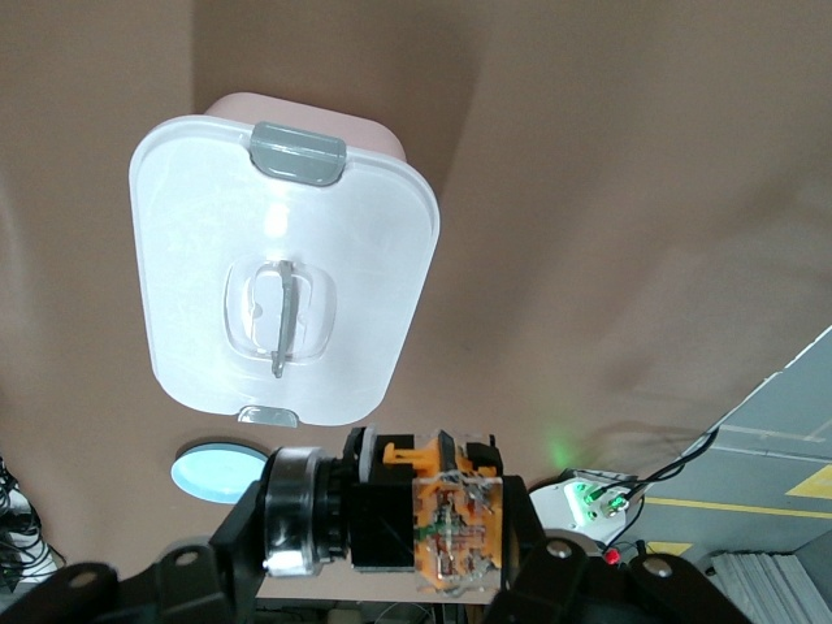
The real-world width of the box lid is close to 23.2 cm.
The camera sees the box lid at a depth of 40.2 cm.
